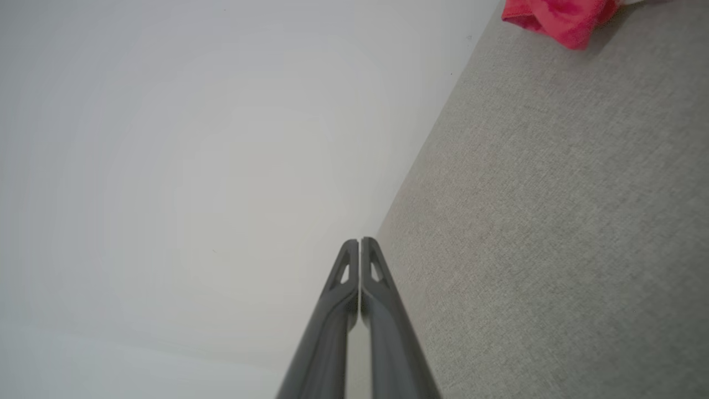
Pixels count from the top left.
depth at point (498, 40): 0.26 meters
point (520, 169) z distance from camera: 0.19 meters
point (607, 25) depth from viewpoint: 0.15 meters
distance between point (520, 169) and point (465, 212): 0.06 meters
nearer of point (520, 178) and point (489, 117): point (520, 178)
point (611, 114) vs point (465, 212) nearer camera: point (611, 114)
